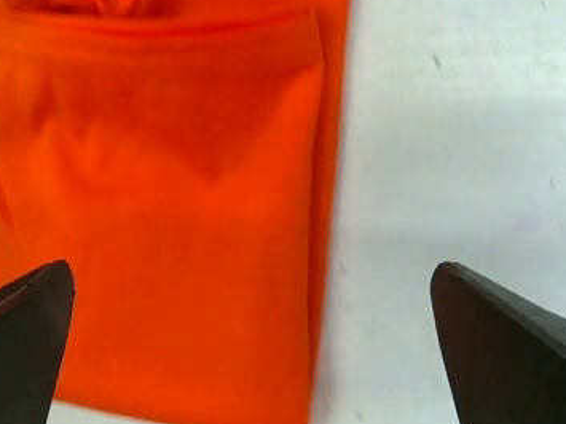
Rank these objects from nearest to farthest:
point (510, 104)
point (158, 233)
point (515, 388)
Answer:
point (515, 388), point (510, 104), point (158, 233)

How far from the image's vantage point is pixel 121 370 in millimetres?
291

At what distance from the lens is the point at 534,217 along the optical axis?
0.811 ft

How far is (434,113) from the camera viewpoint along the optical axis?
0.827 feet

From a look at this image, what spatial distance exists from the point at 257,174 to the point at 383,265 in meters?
0.065

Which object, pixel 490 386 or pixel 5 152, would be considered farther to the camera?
pixel 5 152

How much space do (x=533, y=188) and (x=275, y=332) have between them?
121 millimetres

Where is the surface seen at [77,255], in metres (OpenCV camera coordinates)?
(-0.096, 0.020, 0.288)

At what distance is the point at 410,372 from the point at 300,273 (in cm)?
6.3

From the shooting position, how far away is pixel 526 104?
242mm

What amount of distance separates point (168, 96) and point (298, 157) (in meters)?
0.061

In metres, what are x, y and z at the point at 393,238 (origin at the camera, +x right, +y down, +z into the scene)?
(0.046, 0.011, 0.264)

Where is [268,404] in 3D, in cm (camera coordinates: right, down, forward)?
(-0.7, 8.6, 28.3)

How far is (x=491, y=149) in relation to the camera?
24.8 centimetres

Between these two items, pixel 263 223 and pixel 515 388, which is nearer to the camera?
pixel 515 388

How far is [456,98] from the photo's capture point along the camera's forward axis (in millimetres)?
249

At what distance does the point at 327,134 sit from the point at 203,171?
0.056 meters

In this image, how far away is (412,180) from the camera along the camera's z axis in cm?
25.8

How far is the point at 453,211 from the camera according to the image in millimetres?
255

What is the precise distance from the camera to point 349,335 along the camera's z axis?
10.80 inches

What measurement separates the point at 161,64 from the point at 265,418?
0.533 feet

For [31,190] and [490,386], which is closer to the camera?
[490,386]

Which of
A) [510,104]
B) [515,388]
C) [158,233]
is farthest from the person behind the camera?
[158,233]
